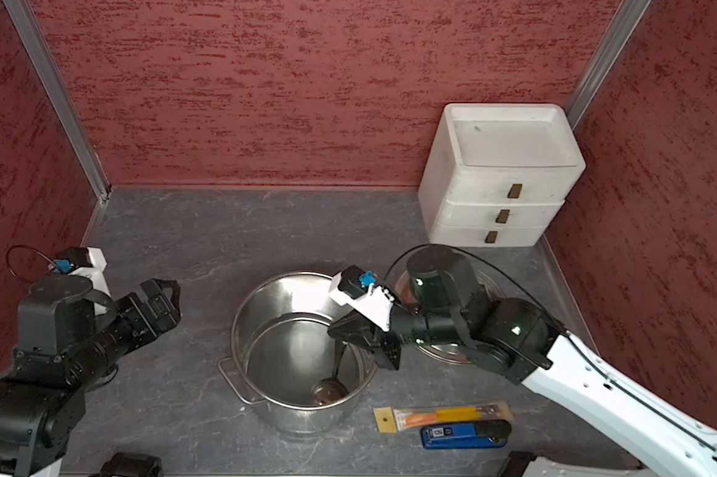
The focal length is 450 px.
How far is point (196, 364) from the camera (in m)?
0.911
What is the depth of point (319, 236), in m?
1.126
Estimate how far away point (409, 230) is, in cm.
116.2
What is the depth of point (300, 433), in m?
0.826
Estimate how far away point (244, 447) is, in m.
0.817
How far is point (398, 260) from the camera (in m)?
0.575
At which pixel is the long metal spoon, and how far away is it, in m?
(197, 373), 0.905 m
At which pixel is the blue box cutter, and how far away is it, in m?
(476, 433), 0.789 m
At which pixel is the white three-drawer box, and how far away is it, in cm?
(484, 194), 98.9 cm
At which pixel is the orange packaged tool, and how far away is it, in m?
(389, 421), 0.835 m
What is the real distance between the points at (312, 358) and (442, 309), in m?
0.457
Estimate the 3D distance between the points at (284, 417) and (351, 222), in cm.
52.2
